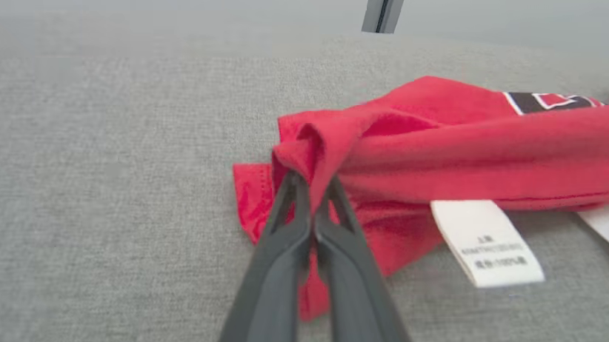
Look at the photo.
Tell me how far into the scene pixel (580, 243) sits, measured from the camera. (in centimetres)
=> 17.7
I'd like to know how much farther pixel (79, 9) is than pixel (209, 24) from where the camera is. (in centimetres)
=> 27.8
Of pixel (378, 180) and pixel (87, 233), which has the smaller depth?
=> pixel (378, 180)
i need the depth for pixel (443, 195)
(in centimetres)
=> 13.4
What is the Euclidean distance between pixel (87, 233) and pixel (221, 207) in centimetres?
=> 5.5
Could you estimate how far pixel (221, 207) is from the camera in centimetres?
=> 17.1
